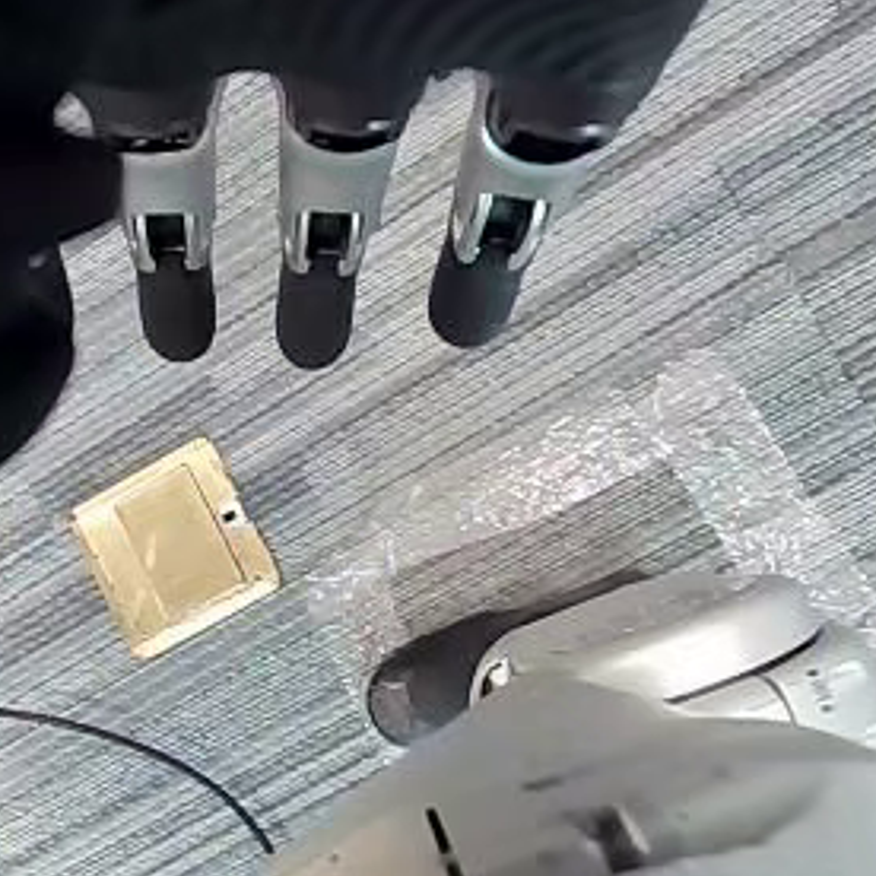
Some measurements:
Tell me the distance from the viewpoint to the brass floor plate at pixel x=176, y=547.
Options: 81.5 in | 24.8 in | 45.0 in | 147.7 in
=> 24.8 in
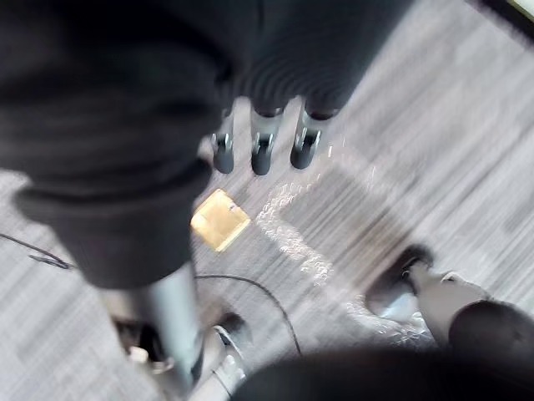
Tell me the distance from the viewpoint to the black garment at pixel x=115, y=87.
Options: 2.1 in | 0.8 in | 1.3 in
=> 2.1 in
